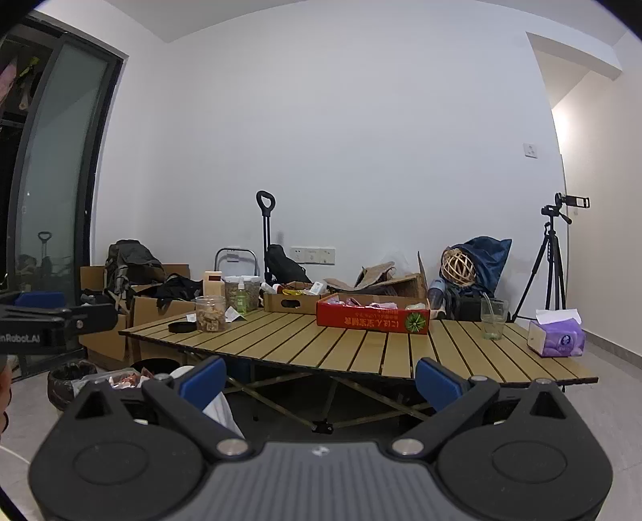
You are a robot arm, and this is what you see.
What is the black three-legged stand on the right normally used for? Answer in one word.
Filming
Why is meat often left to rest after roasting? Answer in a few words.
To keep its juices in
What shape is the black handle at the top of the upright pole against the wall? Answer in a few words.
A rounded loop
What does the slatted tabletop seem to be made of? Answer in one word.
Wood
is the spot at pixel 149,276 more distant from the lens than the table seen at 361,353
yes
